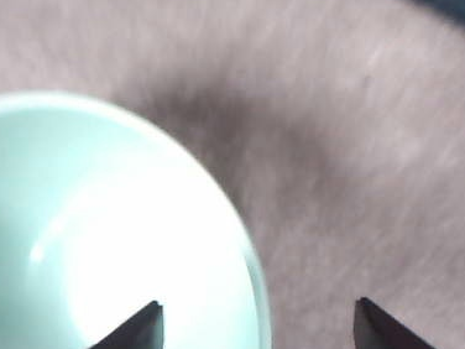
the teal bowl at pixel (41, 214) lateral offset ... left: 7.4 cm
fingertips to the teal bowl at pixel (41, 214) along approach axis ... 7.1 cm
